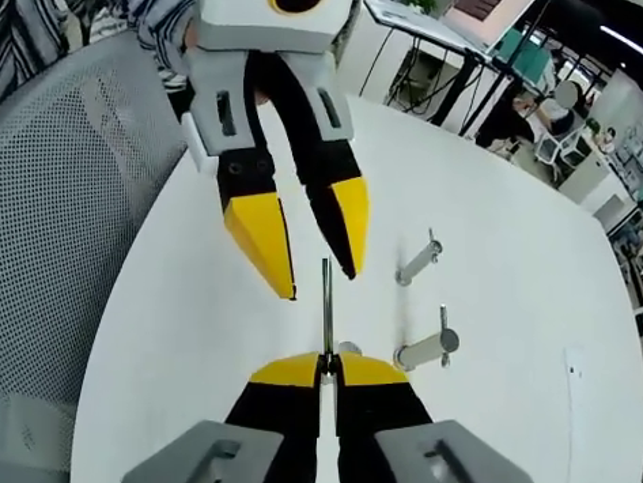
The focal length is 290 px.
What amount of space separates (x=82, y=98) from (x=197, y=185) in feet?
0.51

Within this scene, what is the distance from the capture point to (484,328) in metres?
0.28

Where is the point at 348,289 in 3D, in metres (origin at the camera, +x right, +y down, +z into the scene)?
(0.025, 0.044, 0.263)

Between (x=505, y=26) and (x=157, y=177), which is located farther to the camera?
(x=505, y=26)

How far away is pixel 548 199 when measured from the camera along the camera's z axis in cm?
53.8

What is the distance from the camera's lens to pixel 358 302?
0.26 meters

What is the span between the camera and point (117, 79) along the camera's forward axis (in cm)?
19.1

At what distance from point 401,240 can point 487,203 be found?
220mm

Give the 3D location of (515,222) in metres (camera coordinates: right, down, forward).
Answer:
(0.341, -0.029, 0.421)

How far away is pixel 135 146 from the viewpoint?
235mm

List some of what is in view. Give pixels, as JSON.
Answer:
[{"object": "cotter pin", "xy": [325, 295]}]

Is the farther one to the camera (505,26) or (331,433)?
(505,26)

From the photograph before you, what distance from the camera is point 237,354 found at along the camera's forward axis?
203 millimetres

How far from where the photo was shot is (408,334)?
9.98 inches

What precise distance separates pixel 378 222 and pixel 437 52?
1.83 meters

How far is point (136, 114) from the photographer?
0.747 feet

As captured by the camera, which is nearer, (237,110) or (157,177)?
(237,110)

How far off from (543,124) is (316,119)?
8.000ft
